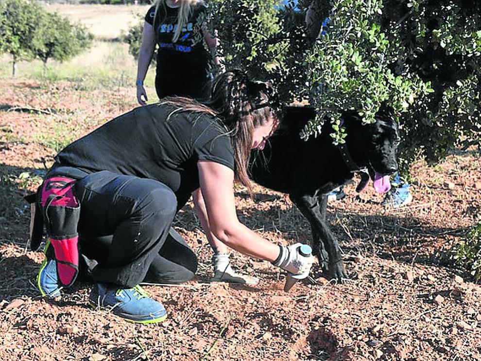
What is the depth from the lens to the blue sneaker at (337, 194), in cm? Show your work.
Edge pixels: (327, 198), (345, 193)
True size across the view ≈ 15.4 cm
Apparent size = √((345 − 327)² + (198 − 193)²) = 19 px
Focal length ≈ 620 px
Distance from the camera = focal length × true size / apparent size = 620 × 15.4 / 19 = 502.5 cm
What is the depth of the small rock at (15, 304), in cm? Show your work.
Edge pixels: (4, 311), (22, 299)
True size across the view ≈ 10.7 cm
Apparent size = √((22 − 4)² + (311 − 299)²) = 22 px
Distance from the camera = focal length × true size / apparent size = 620 × 10.7 / 22 = 301.5 cm
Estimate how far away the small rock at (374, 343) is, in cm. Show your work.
Edge pixels: (367, 342), (382, 344)
True size across the view ≈ 6.7 cm
Apparent size = √((382 − 367)² + (344 − 342)²) = 15 px
Distance from the camera = focal length × true size / apparent size = 620 × 6.7 / 15 = 276.9 cm
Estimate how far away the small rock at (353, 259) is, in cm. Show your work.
Edge pixels: (344, 258), (361, 259)
True size across the view ≈ 10.3 cm
Apparent size = √((361 − 344)² + (259 − 258)²) = 17 px
Distance from the camera = focal length × true size / apparent size = 620 × 10.3 / 17 = 375.6 cm
